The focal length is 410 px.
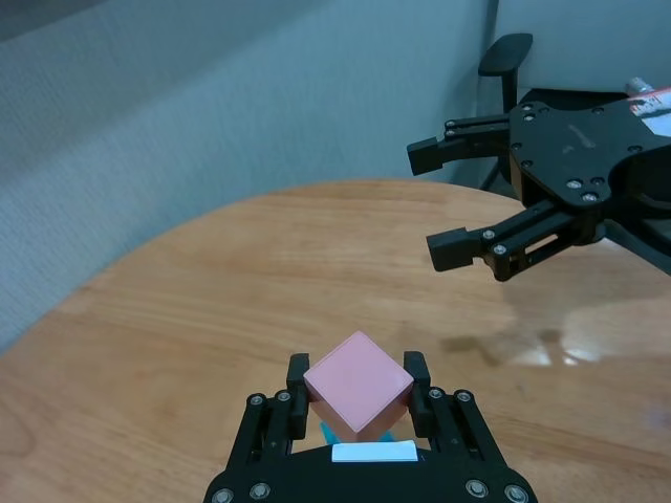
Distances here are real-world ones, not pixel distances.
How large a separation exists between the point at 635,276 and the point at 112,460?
1.281 feet

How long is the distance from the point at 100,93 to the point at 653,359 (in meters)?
0.491

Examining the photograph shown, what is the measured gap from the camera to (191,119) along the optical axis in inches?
18.64

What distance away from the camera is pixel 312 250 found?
1.262 feet

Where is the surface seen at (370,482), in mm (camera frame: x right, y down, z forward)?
(10, 58, 104)

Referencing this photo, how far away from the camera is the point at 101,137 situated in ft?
1.310

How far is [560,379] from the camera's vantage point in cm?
25.4

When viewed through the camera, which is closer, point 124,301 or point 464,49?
point 124,301

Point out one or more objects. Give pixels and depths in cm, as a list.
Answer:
- dark chair (511,53): 98.1 cm
- pink block (358,383): 14.9 cm

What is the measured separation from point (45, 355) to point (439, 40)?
94.5 centimetres

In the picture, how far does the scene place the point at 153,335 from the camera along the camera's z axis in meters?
0.352

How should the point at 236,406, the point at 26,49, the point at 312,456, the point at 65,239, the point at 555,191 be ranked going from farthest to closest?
the point at 65,239 > the point at 26,49 > the point at 236,406 > the point at 555,191 > the point at 312,456

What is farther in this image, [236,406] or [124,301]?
[124,301]

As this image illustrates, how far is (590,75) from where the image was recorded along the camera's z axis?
3.458 ft

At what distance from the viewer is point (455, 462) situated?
4.08 inches

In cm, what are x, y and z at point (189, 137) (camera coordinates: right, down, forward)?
(-16.5, -13.8, 47.9)

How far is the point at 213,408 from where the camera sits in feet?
0.954

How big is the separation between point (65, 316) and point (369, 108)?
600mm
